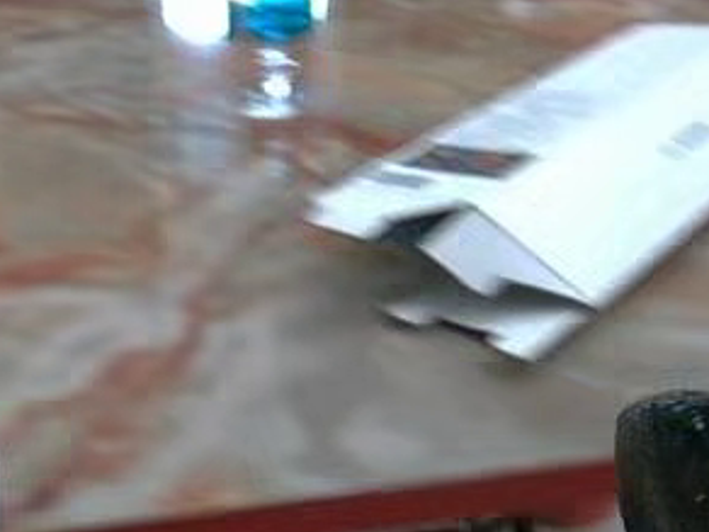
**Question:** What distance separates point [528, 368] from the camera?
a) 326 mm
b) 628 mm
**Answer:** a) 326 mm

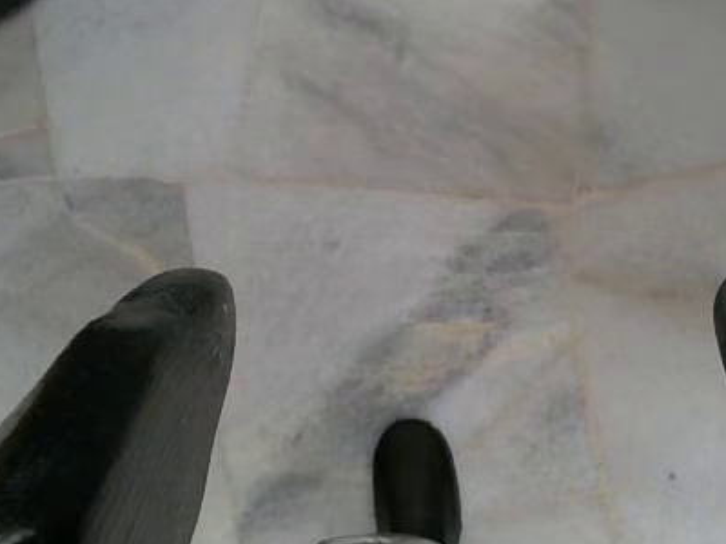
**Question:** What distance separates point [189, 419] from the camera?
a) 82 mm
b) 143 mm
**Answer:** a) 82 mm

